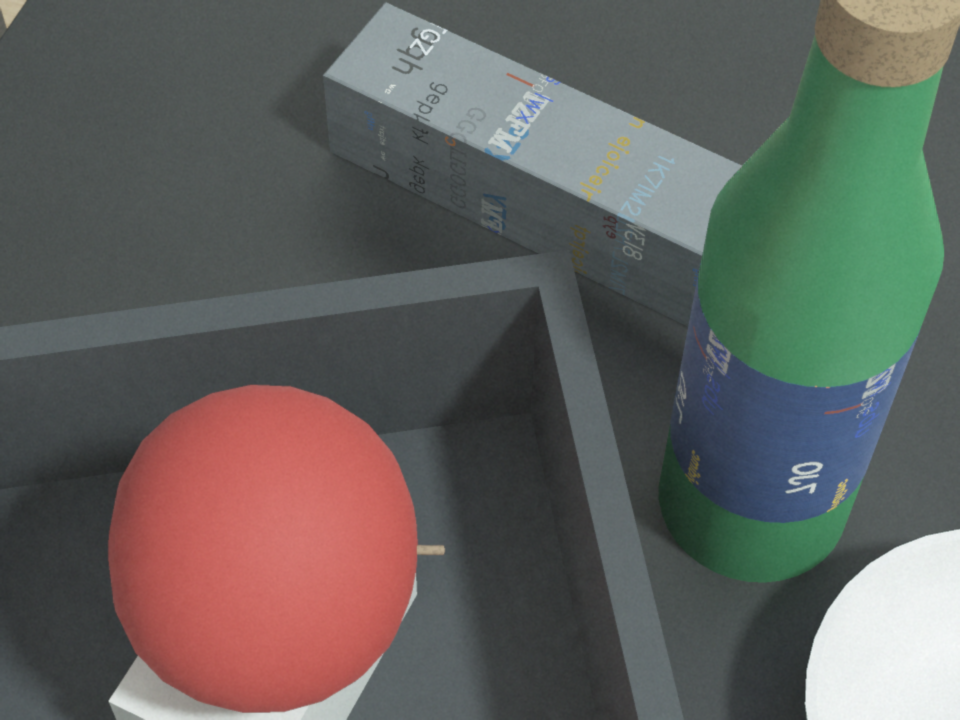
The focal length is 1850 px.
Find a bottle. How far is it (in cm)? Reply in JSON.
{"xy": [810, 299], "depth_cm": 44.9}
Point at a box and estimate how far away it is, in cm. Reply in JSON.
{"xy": [526, 157], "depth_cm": 60.6}
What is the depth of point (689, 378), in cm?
51.3
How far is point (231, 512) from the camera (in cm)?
43.5
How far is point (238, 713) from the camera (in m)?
0.495
